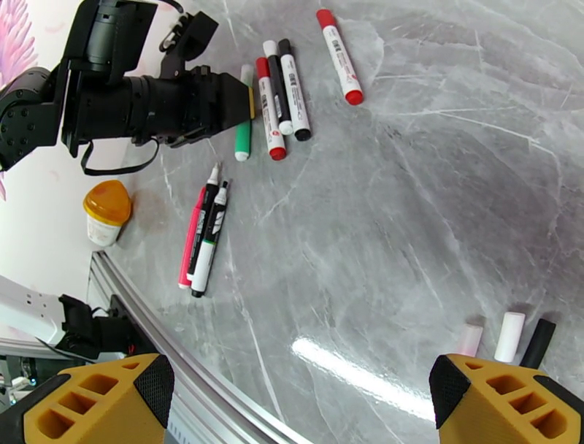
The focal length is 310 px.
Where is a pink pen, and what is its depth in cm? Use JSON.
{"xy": [183, 281], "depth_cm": 34.2}
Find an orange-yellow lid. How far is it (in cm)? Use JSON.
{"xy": [108, 204], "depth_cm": 46.2}
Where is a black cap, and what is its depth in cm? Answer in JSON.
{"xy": [285, 47], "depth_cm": 31.1}
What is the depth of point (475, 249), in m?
0.18
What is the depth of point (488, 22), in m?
0.19
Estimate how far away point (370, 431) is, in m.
0.20
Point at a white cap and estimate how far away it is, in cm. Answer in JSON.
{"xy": [514, 321], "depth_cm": 14.8}
